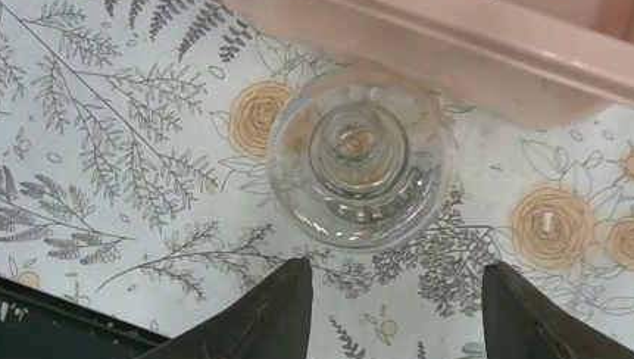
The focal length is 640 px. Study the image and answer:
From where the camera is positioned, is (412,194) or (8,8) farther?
(8,8)

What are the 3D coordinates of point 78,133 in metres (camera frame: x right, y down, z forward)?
(-0.116, -0.023, 0.332)

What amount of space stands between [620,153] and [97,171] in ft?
0.84

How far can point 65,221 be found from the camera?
0.33 metres

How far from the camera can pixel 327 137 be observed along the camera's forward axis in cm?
31.2

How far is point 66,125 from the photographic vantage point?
33.3cm

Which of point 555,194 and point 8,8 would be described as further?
point 8,8

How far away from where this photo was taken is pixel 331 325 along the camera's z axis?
29.9 cm

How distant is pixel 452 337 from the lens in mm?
291

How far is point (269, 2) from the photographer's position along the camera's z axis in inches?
9.88

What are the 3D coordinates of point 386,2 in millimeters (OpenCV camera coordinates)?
(19, -47, 171)

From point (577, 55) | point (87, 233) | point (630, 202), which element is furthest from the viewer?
point (87, 233)

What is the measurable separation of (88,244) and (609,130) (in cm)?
25.9

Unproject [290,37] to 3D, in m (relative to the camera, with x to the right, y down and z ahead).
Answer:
(-0.012, -0.068, 0.310)

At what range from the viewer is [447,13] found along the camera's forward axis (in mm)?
167

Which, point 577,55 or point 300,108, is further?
point 300,108

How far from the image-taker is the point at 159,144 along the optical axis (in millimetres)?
325

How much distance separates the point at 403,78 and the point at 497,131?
53mm

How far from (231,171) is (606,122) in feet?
0.61

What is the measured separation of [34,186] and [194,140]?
8.1cm

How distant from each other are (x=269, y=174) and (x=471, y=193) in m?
0.10

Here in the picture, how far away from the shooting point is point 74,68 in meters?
0.34

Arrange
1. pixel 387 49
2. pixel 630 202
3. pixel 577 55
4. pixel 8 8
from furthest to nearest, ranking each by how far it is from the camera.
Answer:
1. pixel 8 8
2. pixel 630 202
3. pixel 387 49
4. pixel 577 55
